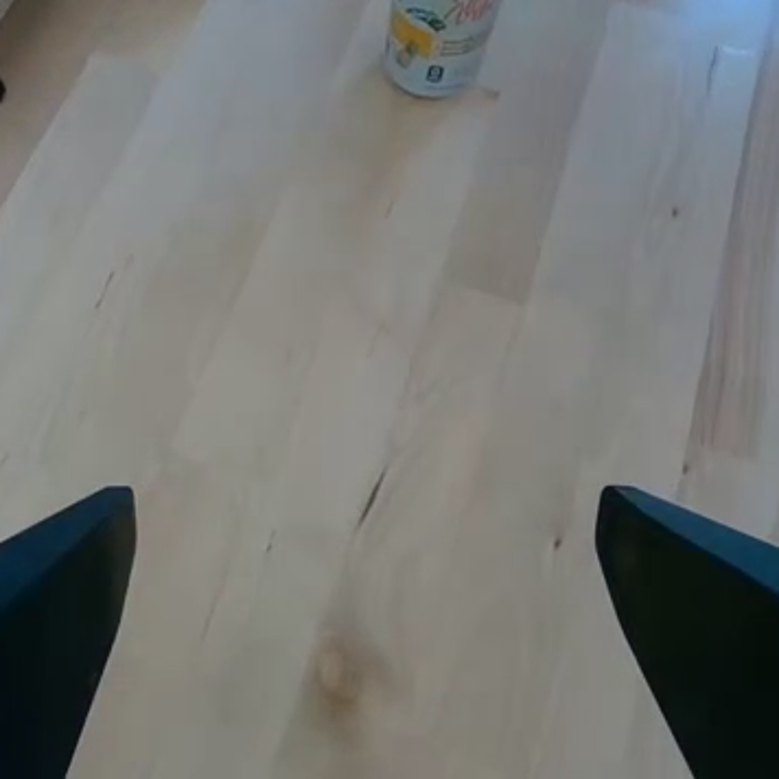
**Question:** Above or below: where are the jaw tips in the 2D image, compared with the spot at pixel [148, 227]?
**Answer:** The jaw tips appear below the spot at pixel [148, 227] in the 2D image.

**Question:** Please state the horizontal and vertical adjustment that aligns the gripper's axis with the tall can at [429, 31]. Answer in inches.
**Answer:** It's 2.4 in to the right and 4.2 in up in the gripper's frame.

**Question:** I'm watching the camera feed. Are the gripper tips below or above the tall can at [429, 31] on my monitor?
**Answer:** In the image, the gripper tips are below the tall can at [429, 31].

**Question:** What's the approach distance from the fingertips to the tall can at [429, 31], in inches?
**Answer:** 12.5 in along the approach axis.

